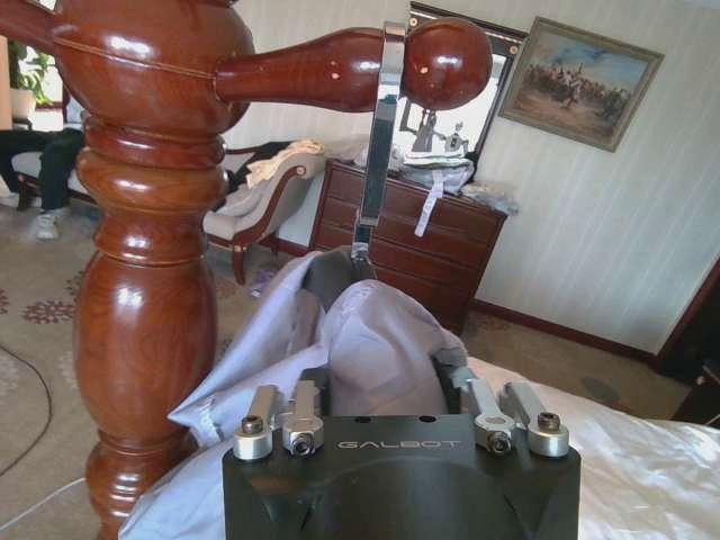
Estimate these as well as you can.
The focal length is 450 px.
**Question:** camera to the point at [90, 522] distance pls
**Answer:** approximately 1.28 m

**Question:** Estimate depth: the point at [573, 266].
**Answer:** approximately 3.28 m

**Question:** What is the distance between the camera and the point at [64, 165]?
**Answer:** approximately 2.74 m

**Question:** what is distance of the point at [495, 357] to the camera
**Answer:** approximately 2.90 m

